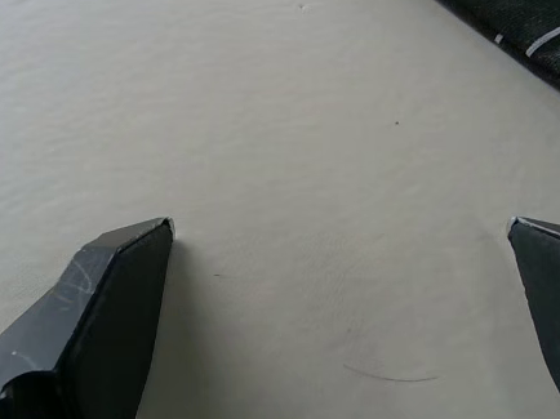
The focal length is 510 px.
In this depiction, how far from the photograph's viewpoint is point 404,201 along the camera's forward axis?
0.395 feet

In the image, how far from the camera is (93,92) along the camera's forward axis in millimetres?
127

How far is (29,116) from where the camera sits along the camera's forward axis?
0.398 feet

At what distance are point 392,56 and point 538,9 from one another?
4.9 centimetres

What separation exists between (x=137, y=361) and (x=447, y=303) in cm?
6.4

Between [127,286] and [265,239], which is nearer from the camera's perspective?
[127,286]

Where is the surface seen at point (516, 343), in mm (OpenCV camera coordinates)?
(49, 28, 103)

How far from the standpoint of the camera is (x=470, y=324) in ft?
0.344

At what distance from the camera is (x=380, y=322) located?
0.341ft

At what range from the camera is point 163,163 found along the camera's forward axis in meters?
0.119

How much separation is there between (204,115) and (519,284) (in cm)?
8.4

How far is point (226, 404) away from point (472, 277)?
5.9cm

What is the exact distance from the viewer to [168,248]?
4.10 inches

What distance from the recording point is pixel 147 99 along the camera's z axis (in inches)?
5.03

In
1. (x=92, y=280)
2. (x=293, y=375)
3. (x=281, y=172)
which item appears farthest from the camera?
(x=281, y=172)

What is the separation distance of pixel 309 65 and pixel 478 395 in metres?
0.094

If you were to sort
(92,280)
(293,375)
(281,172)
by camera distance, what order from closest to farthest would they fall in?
(92,280) < (293,375) < (281,172)

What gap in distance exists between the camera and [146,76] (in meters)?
0.132

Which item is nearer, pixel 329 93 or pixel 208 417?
pixel 208 417

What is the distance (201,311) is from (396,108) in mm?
76

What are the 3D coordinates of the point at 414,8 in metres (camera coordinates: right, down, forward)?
(0.043, -0.065, 0.162)

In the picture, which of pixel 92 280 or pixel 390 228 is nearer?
pixel 92 280

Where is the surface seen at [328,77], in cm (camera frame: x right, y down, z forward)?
(1.3, -3.7, 14.0)
